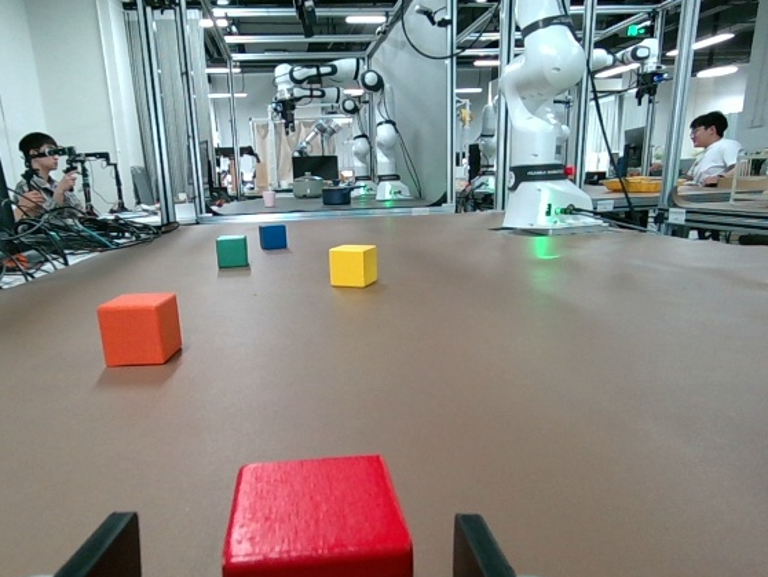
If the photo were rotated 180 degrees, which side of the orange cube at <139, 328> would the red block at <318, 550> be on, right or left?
left
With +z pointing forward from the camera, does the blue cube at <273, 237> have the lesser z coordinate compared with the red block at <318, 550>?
no
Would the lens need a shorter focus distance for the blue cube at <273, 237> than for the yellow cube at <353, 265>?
no
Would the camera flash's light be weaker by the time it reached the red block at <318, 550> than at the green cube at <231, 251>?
no
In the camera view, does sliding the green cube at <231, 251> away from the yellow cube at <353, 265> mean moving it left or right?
left
